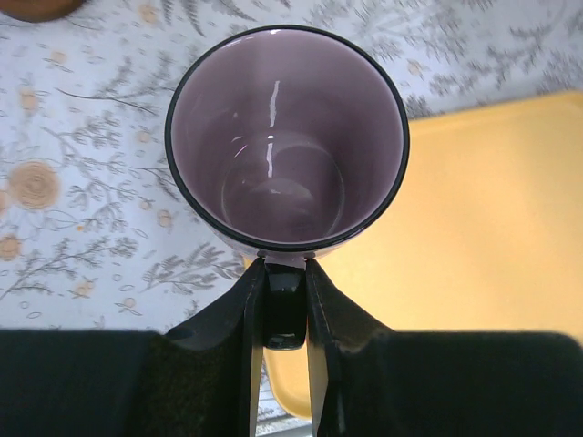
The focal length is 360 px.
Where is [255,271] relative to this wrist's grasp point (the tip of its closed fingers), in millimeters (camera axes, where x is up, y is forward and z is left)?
(1, -22, 10)

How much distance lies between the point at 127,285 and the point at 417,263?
0.238 m

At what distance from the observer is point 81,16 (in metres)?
0.273

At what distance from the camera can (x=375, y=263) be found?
290 millimetres

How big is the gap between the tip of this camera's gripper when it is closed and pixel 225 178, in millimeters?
55

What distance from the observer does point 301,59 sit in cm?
14.0

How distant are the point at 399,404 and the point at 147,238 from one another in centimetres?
28.5

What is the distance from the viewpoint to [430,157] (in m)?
0.286

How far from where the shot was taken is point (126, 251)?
0.936 feet

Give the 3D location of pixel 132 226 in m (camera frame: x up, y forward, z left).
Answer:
(-0.002, 0.284, 0.130)

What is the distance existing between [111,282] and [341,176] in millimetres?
216

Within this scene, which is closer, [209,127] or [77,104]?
[209,127]

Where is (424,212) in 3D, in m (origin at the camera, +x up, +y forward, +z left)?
(0.009, 0.289, -0.107)

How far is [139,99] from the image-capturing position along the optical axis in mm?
278

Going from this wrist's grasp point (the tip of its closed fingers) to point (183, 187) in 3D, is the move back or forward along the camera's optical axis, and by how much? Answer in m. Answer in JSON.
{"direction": "back", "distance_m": 0.033}

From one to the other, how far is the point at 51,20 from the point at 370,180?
0.944 ft

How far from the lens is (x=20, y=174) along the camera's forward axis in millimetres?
279

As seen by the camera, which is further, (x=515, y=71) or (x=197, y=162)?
(x=515, y=71)

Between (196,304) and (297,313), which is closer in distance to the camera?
(297,313)

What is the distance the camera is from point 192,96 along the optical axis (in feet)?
0.419

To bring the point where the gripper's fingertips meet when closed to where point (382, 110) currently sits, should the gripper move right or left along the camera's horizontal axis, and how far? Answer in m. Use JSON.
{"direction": "right", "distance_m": 0.038}

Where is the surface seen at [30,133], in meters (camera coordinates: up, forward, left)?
(0.072, 0.277, 0.209)

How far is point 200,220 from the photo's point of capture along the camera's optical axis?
0.286 metres

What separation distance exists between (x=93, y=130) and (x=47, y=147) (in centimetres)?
3.9

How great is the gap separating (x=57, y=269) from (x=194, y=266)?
0.111 m
